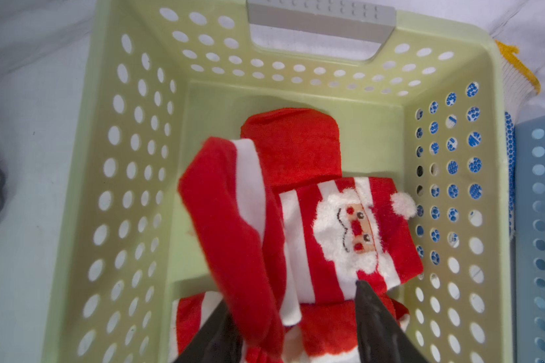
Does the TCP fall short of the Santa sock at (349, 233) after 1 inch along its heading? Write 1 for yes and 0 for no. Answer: 1
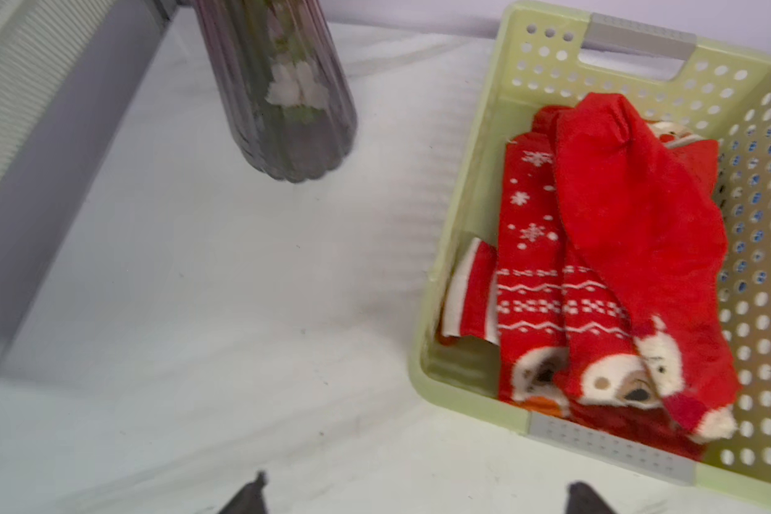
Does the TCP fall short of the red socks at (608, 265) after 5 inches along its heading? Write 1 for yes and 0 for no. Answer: 1
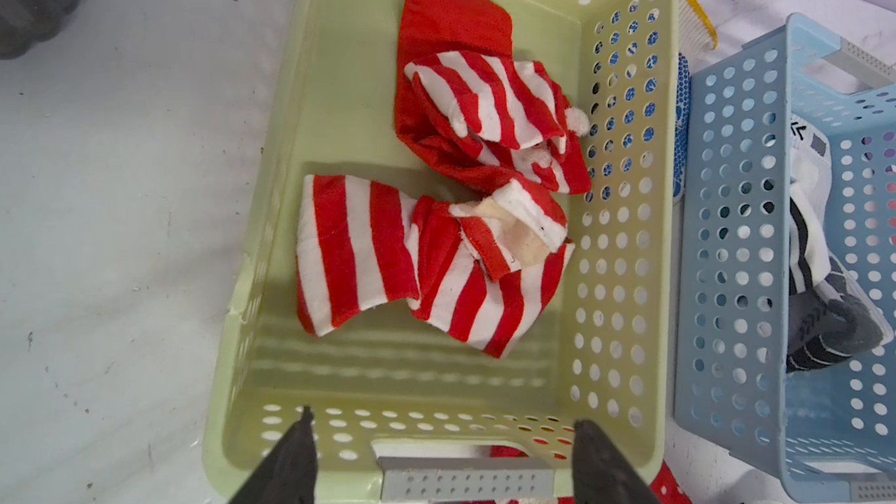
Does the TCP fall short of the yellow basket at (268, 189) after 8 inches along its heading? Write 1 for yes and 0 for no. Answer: 0
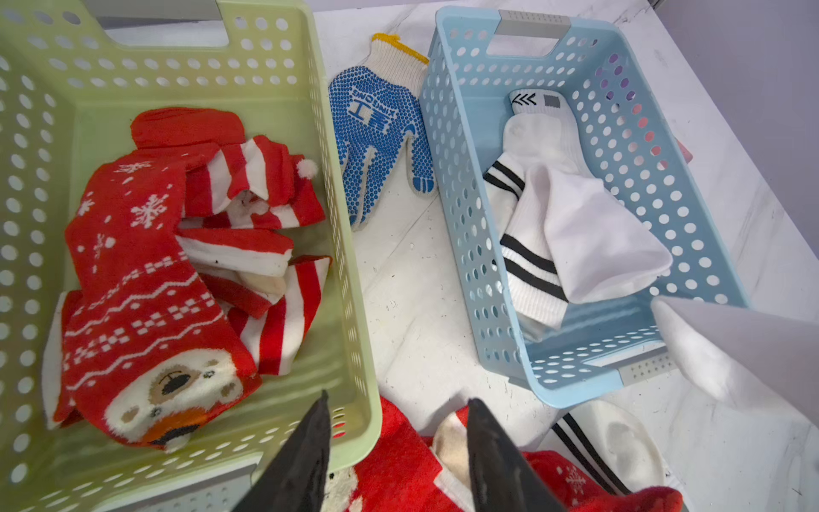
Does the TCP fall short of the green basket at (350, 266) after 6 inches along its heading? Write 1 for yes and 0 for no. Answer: 0
